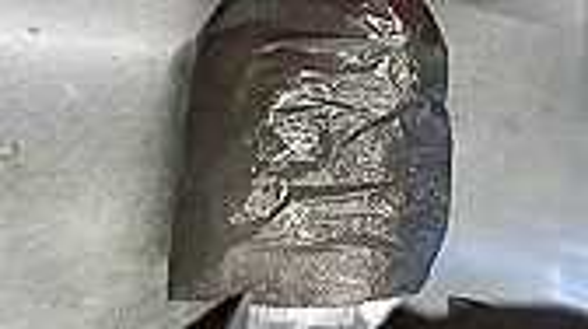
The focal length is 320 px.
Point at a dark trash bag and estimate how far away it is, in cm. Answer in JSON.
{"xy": [309, 222], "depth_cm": 26.1}
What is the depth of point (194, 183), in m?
0.266
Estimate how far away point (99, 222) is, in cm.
32.9
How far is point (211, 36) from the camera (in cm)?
28.5
